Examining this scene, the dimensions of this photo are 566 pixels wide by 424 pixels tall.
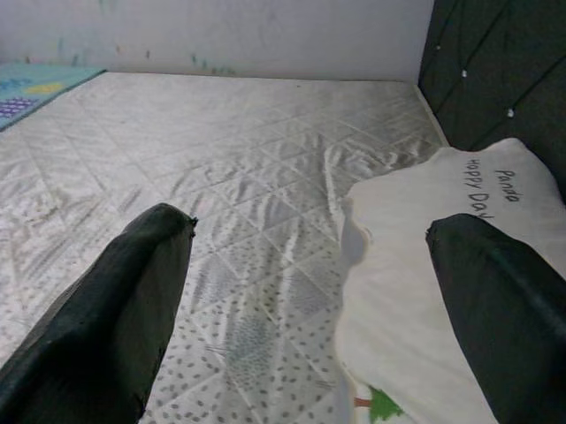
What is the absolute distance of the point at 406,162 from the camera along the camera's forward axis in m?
0.847

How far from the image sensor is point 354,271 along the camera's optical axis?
45.0cm

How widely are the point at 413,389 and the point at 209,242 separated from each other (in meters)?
0.424

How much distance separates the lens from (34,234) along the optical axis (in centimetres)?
66.3

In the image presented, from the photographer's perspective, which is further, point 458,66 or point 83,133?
point 83,133

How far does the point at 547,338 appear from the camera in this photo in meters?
0.062

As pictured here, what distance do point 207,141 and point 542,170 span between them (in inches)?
28.36

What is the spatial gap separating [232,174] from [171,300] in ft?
2.427

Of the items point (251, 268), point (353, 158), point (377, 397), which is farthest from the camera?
point (353, 158)

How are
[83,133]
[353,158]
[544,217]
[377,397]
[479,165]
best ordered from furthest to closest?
[83,133]
[353,158]
[479,165]
[544,217]
[377,397]

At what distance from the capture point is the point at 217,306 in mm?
530

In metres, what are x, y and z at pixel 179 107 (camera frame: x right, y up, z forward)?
(-0.322, 0.317, 1.125)

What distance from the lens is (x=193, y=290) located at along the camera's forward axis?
55.5 centimetres

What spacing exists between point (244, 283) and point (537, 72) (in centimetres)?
56.3

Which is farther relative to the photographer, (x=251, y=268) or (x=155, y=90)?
(x=155, y=90)

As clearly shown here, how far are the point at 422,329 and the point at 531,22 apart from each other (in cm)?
55.8

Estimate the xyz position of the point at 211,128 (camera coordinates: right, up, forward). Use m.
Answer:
(-0.198, 0.223, 1.002)

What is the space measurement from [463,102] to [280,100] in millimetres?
546

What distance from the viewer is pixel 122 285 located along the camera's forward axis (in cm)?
6.3

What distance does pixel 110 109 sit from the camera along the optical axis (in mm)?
1120

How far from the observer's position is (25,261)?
607mm

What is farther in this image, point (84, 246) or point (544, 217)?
point (84, 246)

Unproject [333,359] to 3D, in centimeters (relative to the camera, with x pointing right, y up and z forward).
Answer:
(6.6, -19.6, 47.1)
